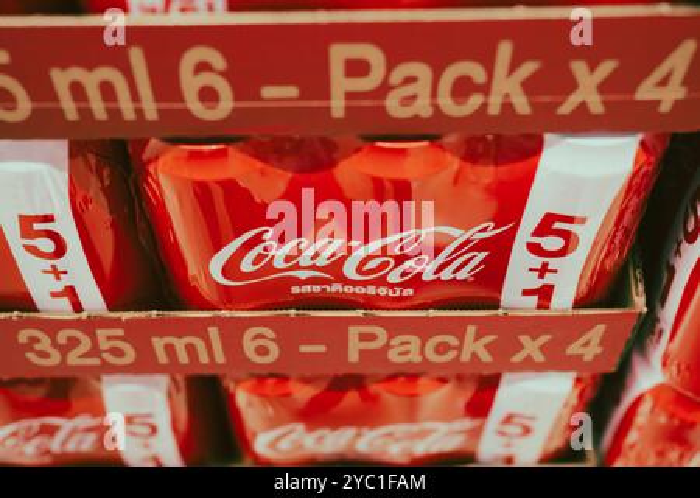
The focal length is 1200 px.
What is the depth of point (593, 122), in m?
0.446
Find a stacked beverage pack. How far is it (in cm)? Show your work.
Position in the image: (397, 265)
Opposite edges: (168, 265), (616, 274)
Apparent size = √((616 − 168)² + (274 − 265)²) = 448 px
Physical size ≈ 18.5 cm
Depth = focal length × physical size / apparent size = 1200 × 18.5 / 448 = 49.6 cm
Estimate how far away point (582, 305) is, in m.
0.532
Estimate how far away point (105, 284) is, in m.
0.514
